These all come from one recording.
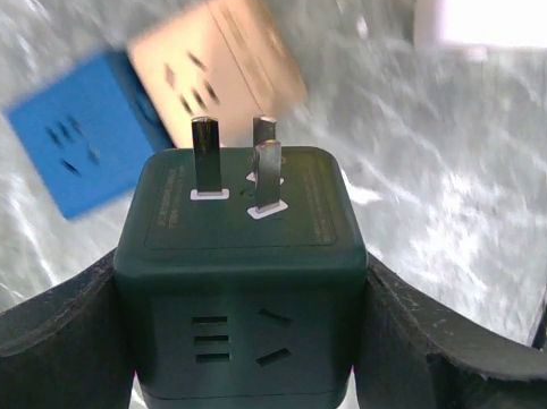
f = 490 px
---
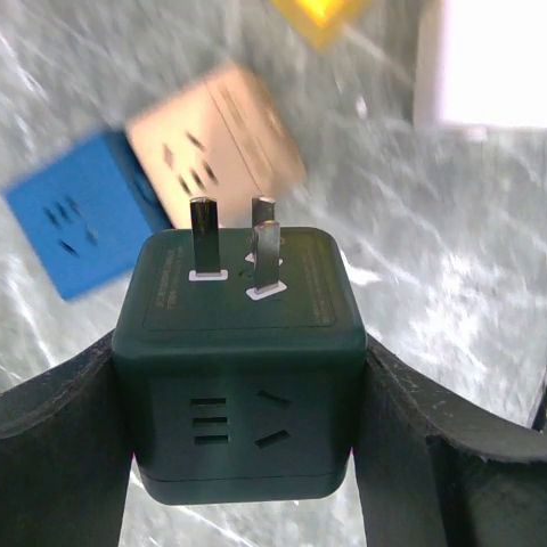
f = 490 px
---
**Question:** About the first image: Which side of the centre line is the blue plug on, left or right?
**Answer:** left

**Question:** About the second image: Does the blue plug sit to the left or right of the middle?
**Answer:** left

